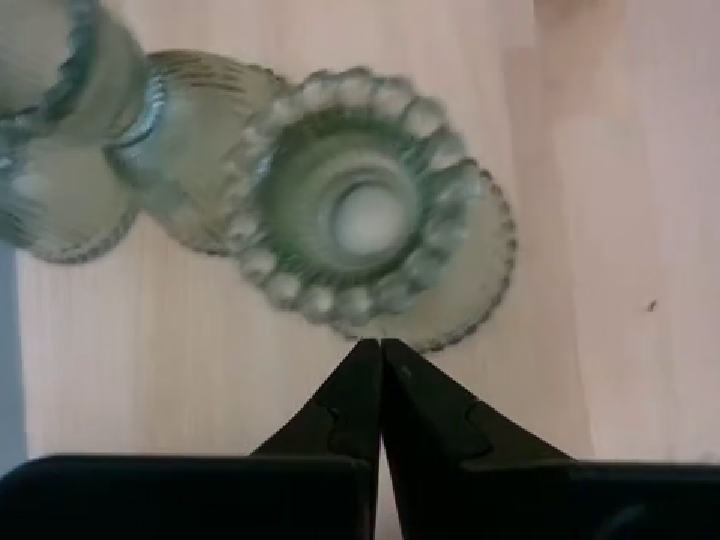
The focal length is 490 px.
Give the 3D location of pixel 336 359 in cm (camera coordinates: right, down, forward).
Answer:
(-0.8, 3.0, 16.5)

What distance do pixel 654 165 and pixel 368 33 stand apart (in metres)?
0.200

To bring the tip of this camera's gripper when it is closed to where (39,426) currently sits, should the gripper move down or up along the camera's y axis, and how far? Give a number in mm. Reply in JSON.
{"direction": "down", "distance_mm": 43}

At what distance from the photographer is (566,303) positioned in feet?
0.946

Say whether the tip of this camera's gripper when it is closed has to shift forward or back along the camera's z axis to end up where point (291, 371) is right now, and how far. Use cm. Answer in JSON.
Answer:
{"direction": "forward", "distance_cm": 5.8}

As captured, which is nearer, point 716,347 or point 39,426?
point 39,426

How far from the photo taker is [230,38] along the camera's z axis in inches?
6.99

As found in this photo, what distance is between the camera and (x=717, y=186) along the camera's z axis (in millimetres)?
276

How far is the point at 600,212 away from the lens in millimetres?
287

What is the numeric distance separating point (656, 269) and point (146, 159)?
27.2 centimetres

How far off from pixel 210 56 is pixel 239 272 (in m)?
0.078

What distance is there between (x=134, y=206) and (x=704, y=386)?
0.300 meters

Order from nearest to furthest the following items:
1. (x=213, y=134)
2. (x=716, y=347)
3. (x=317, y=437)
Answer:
(x=317, y=437)
(x=213, y=134)
(x=716, y=347)

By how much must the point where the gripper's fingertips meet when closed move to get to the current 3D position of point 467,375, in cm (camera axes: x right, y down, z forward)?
(6.1, 4.4, 18.8)

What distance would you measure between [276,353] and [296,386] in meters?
0.013

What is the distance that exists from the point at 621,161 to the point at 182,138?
25.2cm

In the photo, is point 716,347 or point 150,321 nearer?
point 150,321

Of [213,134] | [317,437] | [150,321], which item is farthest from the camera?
[150,321]

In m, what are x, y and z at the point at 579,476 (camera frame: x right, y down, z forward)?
(0.016, 0.015, 0.035)

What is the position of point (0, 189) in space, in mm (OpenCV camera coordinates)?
(-111, -25, 143)

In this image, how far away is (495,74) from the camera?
0.160m

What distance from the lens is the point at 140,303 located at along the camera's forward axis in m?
0.179

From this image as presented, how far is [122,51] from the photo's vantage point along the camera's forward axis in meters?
0.099

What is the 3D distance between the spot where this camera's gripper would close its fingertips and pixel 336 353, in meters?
0.057

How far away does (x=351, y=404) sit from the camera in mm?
72

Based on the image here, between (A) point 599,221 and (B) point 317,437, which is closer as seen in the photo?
(B) point 317,437

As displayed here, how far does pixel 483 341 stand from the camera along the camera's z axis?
0.972 ft
